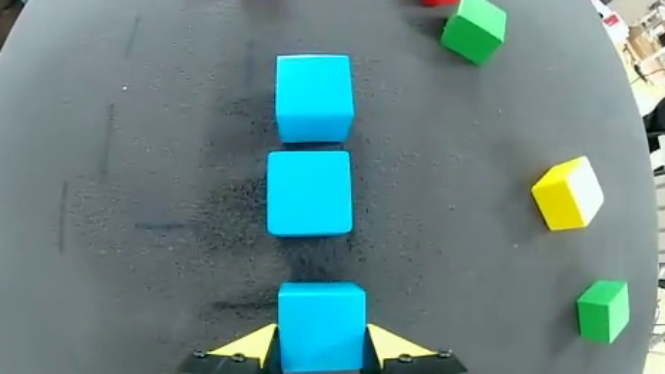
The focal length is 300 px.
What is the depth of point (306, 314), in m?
0.102
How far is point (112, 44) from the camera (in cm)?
14.1
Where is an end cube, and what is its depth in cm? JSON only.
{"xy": [321, 326], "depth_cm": 10.1}
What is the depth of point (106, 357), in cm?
12.1
